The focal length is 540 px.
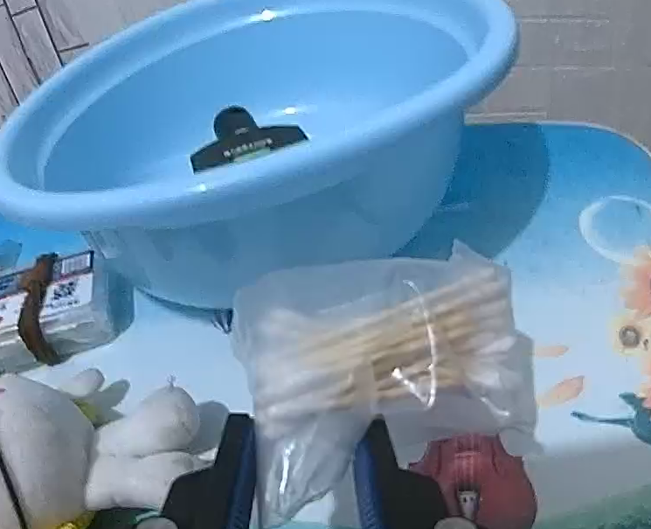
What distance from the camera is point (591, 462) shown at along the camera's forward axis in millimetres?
156

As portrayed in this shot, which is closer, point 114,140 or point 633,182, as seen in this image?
point 633,182

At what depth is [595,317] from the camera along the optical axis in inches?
7.80

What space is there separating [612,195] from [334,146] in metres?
0.180

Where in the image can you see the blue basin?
(252, 111)

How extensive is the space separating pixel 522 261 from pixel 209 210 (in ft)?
0.483

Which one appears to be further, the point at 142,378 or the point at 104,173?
the point at 104,173

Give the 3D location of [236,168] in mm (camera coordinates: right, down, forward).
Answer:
(-24, -26, 141)

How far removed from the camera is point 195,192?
141 millimetres

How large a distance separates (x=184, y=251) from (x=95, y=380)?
0.074 metres

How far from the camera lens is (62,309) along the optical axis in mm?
228

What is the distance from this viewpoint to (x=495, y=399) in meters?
0.123

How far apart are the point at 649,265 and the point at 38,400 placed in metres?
0.256

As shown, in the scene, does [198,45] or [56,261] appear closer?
[56,261]

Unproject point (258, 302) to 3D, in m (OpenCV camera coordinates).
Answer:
(-0.018, 0.010, 0.139)

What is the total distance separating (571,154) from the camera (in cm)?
27.9

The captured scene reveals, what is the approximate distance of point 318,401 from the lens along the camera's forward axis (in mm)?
112

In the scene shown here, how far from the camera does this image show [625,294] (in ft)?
0.667
